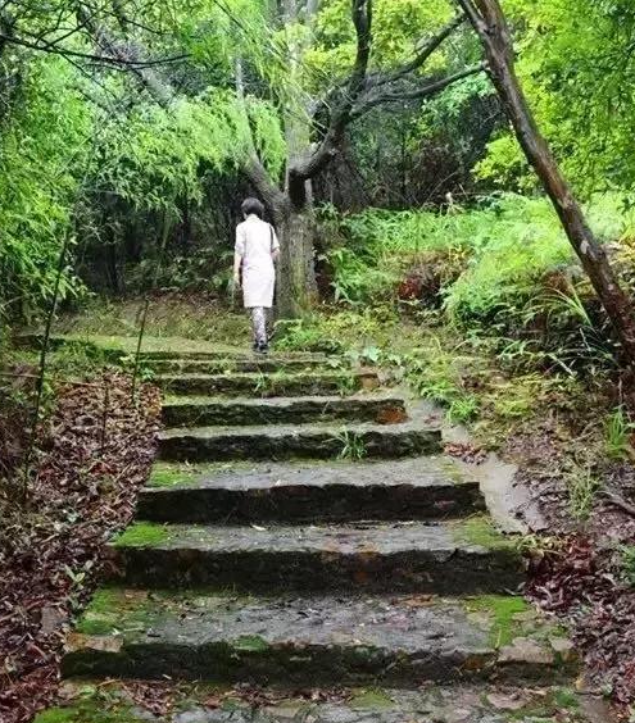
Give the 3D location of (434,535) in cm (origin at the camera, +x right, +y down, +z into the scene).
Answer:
(62, 91, 398)

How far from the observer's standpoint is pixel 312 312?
913 centimetres

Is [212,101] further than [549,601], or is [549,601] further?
[212,101]

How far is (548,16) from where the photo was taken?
3.97m

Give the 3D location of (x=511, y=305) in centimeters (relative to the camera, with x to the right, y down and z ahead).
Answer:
(170, -49, 652)

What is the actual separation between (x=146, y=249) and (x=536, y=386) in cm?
795

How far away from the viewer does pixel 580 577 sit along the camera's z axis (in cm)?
366

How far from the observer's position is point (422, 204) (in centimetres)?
1175

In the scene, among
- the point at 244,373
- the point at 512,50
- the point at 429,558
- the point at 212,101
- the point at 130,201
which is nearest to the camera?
the point at 512,50

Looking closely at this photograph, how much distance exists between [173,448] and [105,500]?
61 centimetres

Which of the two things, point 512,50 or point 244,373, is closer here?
point 512,50

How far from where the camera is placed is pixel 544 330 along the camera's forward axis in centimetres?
602

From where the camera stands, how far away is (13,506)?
429 centimetres

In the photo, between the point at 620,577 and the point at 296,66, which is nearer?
the point at 620,577

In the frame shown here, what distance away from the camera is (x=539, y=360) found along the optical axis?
5.85m

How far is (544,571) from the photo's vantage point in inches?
149

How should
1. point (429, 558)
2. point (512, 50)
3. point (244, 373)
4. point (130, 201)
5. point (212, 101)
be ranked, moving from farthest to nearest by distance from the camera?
point (130, 201)
point (212, 101)
point (244, 373)
point (429, 558)
point (512, 50)

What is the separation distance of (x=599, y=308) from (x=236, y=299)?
20.1 feet

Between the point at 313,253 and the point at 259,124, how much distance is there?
199cm

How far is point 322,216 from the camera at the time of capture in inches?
434

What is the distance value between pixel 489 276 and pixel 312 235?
3.31m

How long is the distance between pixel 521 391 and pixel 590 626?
242 centimetres

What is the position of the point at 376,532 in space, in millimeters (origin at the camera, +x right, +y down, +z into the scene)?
(318, 922, 4078)
